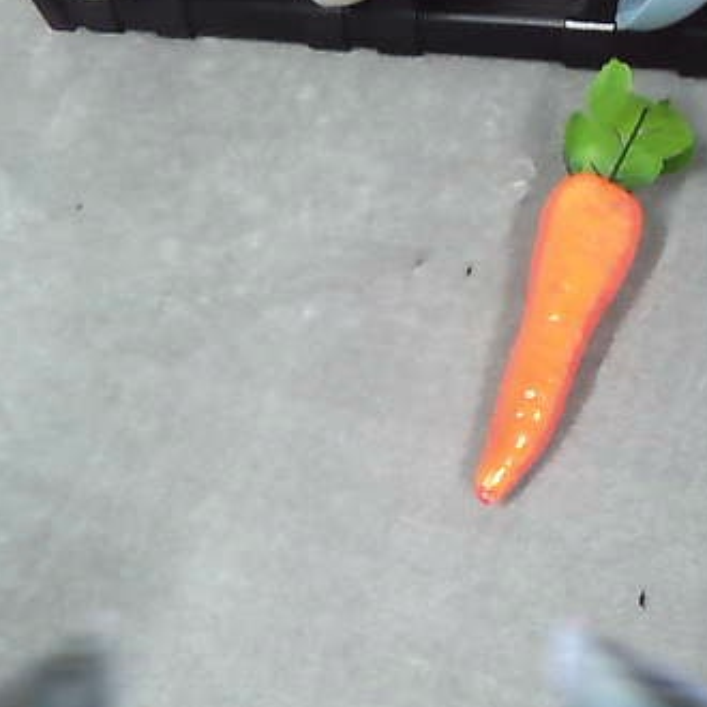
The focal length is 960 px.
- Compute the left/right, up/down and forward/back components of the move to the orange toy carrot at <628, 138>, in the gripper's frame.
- 11.4 cm to the right, then 5.3 cm up, then 28.9 cm forward.
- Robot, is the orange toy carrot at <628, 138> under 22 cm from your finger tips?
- No.
